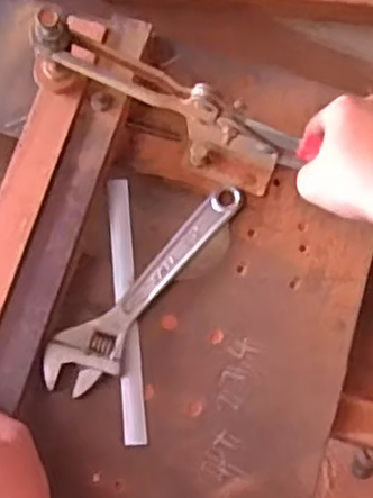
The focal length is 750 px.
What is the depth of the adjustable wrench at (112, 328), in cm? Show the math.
Edge pixels: (44, 383), (243, 202)
Physical size parallel to the image plane ≈ 19.8 cm
Size in the image = √((243 - 44)² + (383 - 202)²) = 269 px
Distance = focal length × physical size / size in the image = 750 × 19.8 / 269 = 55.2 cm
